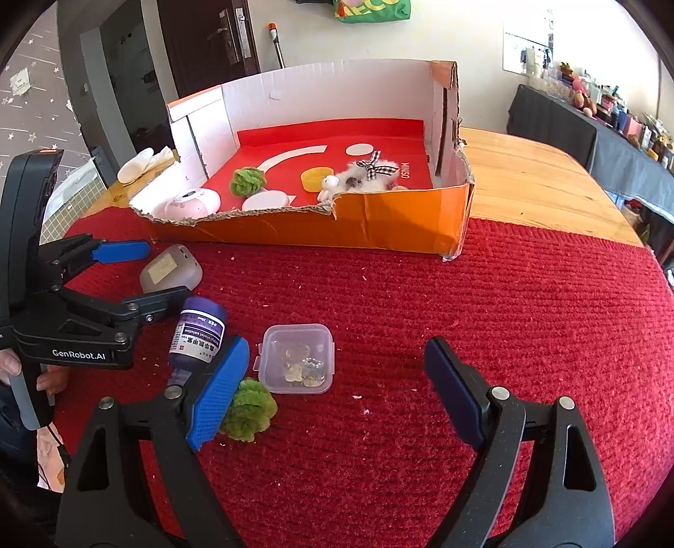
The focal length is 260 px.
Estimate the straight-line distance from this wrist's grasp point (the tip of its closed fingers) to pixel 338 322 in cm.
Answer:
1.1

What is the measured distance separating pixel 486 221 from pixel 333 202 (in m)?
0.13

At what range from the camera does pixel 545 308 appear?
0.12m

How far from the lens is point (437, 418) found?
9.5 cm

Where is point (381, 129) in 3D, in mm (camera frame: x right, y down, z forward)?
(56, -170, 283)

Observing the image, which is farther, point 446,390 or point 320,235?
point 320,235

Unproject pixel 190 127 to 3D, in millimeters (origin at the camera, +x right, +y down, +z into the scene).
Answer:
(-169, -165, 237)

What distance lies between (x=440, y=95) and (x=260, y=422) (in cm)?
27.2

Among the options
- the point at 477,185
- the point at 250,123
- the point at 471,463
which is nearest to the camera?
the point at 471,463

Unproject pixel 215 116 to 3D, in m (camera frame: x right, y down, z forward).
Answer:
(-0.157, -0.200, 0.275)

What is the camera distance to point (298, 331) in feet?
0.40

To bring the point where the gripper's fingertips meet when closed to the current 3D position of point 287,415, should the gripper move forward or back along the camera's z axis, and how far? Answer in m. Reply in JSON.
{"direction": "back", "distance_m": 0.024}

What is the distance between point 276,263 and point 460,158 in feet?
0.46

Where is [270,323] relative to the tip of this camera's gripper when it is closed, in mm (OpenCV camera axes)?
(-37, -6, 12)

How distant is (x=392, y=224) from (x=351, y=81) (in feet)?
0.74

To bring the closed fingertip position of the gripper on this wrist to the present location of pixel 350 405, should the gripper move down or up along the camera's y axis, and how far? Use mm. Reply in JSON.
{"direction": "down", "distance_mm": 25}

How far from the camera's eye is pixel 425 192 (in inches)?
4.56

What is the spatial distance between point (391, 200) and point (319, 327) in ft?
0.23

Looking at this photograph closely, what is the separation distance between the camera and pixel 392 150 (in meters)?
0.27

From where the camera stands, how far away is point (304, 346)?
0.12m

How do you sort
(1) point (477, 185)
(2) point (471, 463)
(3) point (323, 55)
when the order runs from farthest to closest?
(3) point (323, 55), (1) point (477, 185), (2) point (471, 463)

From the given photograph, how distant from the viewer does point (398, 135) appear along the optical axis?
0.927ft

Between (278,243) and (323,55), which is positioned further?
(323,55)

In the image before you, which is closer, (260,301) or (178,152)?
(260,301)

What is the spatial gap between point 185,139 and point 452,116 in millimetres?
275

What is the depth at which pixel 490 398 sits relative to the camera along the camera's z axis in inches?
2.48

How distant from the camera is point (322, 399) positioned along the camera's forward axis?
0.11 meters
